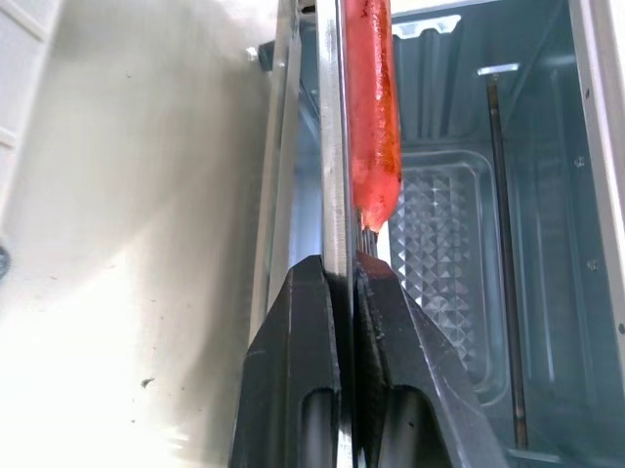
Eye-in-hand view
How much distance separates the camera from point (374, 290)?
Approx. 7.1 cm.

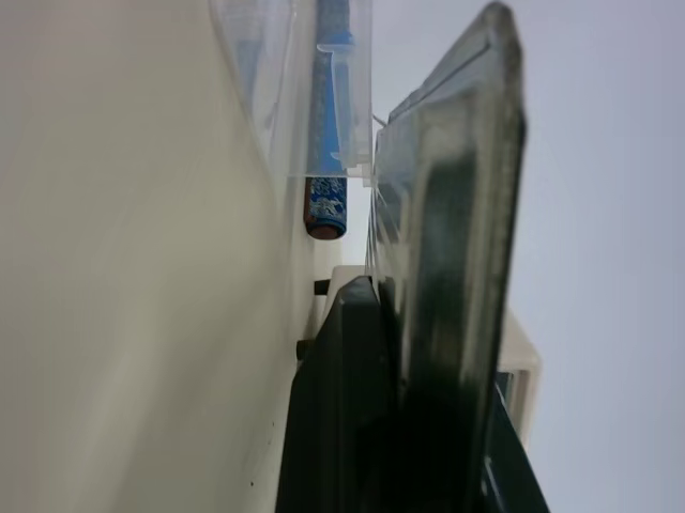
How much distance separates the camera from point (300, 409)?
Approx. 6.2 cm.

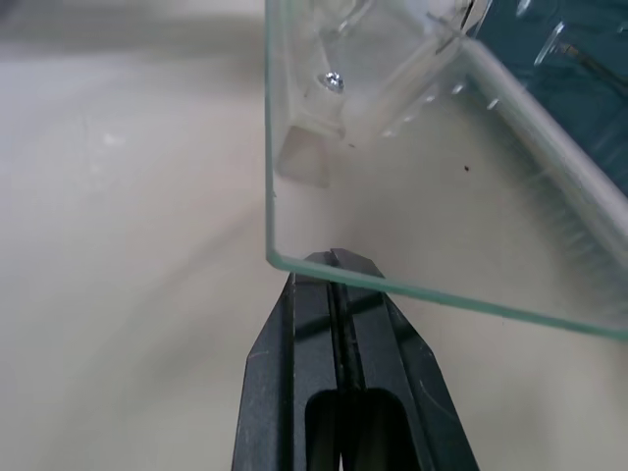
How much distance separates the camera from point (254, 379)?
Approx. 6.1 cm.

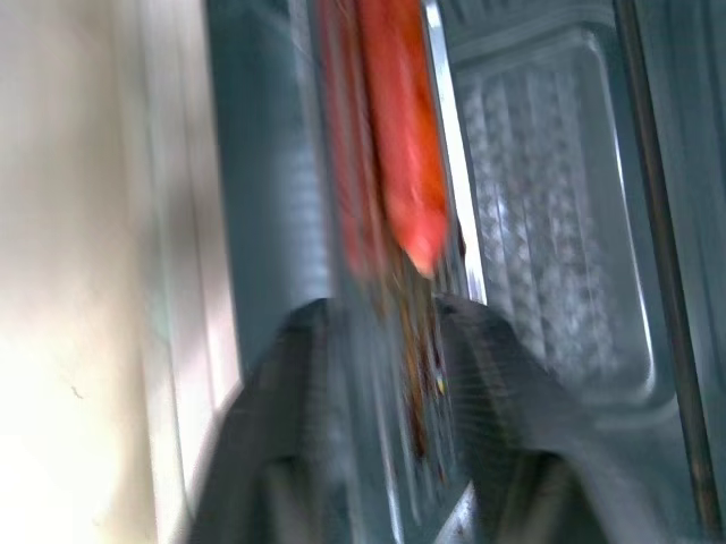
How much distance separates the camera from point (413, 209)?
Approx. 11.6 cm.

